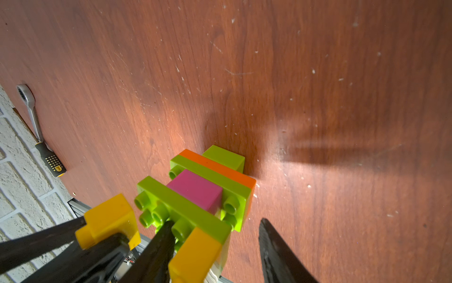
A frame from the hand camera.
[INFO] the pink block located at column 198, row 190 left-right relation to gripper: Left.
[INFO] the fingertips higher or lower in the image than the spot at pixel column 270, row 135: Lower.
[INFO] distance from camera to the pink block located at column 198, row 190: 3.8 in.
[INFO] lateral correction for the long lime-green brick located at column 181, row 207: Left.
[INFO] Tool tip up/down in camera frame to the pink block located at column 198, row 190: Up.
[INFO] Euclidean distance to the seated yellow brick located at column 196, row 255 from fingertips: 1.1 in.
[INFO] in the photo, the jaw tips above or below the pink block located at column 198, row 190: Below.
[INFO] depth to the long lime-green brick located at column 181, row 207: 3.4 in.
